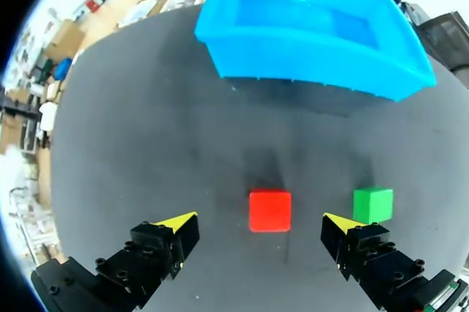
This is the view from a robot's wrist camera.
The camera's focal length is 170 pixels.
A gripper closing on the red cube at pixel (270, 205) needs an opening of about 0.030 metres.
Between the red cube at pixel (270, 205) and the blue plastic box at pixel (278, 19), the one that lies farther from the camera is the blue plastic box.
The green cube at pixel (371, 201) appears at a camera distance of 0.120 metres.
